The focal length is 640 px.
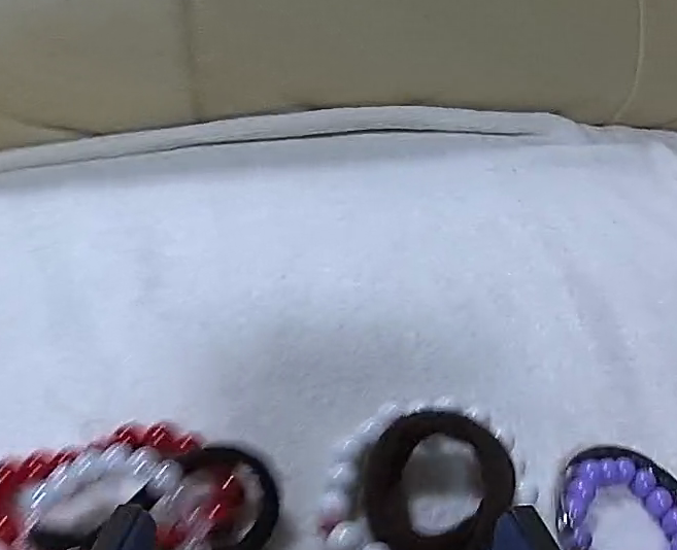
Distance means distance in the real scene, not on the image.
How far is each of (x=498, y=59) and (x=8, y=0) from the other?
253mm

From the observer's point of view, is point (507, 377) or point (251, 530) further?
point (507, 377)

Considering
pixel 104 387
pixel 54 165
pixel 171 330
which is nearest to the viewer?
pixel 104 387

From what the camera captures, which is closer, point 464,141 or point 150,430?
point 150,430

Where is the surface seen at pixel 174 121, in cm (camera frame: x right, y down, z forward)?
(-7.7, -7.5, 29.0)

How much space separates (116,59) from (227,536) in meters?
0.220

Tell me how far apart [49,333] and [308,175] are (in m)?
0.132

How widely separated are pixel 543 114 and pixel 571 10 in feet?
0.222

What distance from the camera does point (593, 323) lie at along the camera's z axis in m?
0.233

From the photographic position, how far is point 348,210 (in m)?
0.263

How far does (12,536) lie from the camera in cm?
13.8

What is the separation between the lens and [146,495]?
0.144 metres

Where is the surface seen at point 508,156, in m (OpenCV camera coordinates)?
(0.087, -0.063, 0.316)

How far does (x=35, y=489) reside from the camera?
0.475 feet

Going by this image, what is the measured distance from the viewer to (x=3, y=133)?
0.270 m

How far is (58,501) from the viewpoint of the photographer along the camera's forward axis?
0.142 meters

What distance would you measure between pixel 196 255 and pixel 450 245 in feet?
0.331

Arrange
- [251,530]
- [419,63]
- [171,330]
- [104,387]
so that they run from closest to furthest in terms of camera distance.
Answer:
[251,530] → [104,387] → [171,330] → [419,63]

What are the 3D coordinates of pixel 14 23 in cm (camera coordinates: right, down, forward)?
(-15.0, -12.4, 25.5)

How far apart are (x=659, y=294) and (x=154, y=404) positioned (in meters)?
0.211

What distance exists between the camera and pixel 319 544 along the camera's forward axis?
0.156 metres

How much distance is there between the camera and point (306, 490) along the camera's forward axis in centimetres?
16.7

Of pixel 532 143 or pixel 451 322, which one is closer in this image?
pixel 451 322
